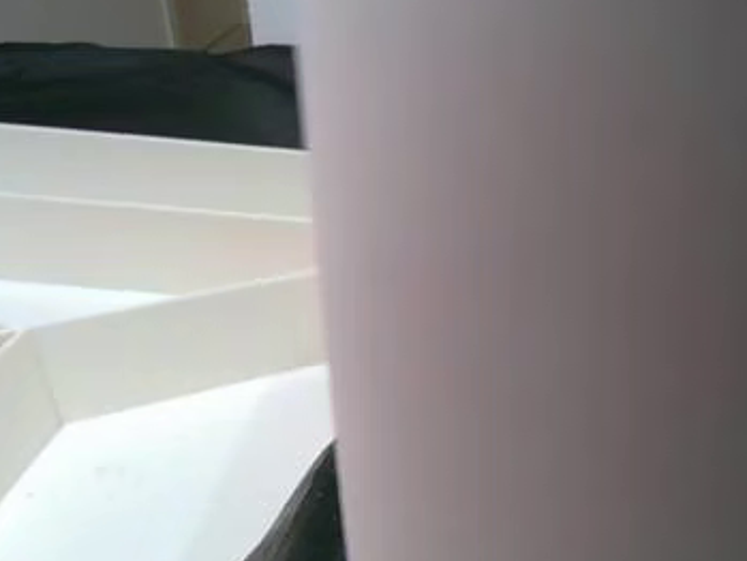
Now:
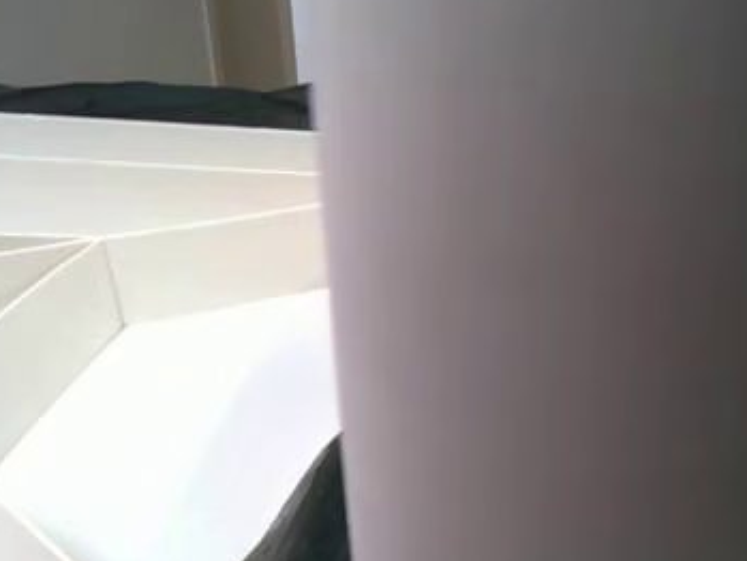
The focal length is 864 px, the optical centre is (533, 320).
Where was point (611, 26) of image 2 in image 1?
out of view
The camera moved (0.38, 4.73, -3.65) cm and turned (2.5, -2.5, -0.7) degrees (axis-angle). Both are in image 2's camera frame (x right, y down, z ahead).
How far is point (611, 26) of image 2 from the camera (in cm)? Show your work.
Same point in image 1: out of view, so can't triangulate
Estimated depth ~ 4.9 cm
